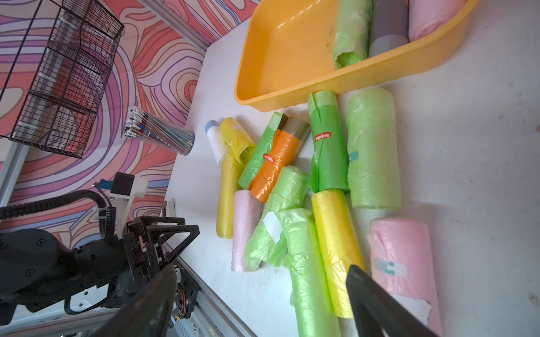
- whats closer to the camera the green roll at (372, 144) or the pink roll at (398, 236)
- The pink roll, I think.
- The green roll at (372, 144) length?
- I'd say 13.6cm.
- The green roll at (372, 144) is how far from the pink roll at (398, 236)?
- It comes to 9.6cm.
